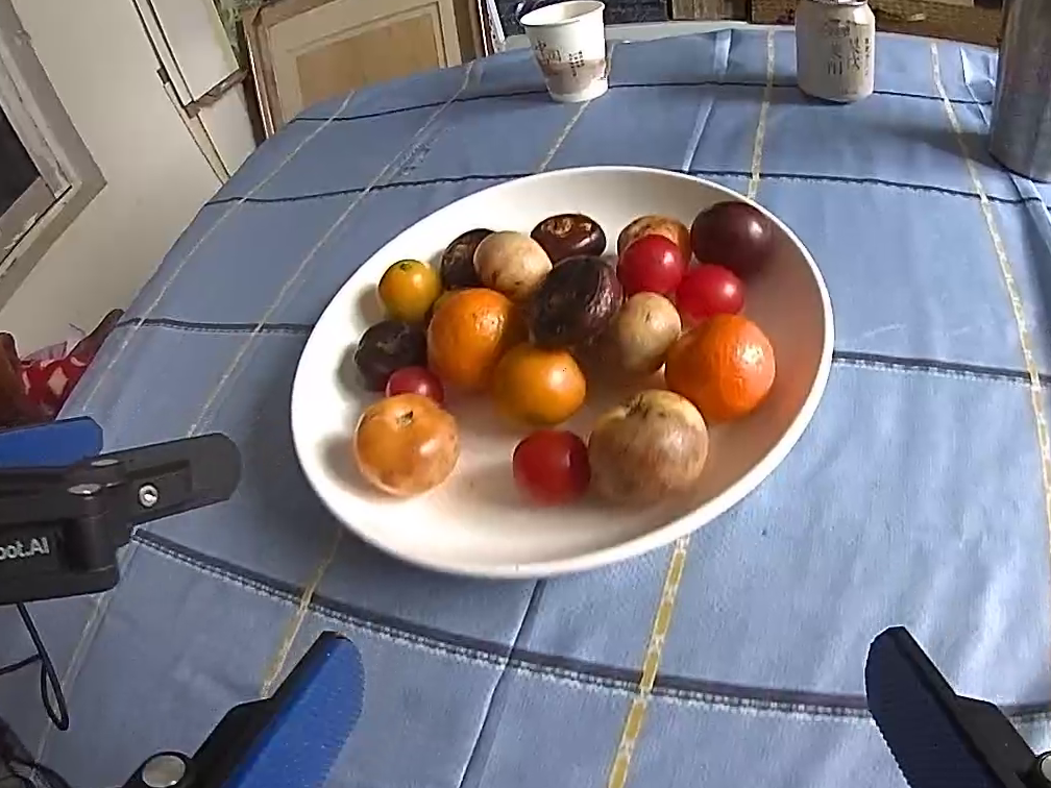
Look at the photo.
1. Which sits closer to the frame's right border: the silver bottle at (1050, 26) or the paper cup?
the silver bottle
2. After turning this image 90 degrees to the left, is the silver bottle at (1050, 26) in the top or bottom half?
top
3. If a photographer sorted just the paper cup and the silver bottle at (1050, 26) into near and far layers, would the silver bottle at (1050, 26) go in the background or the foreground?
the foreground
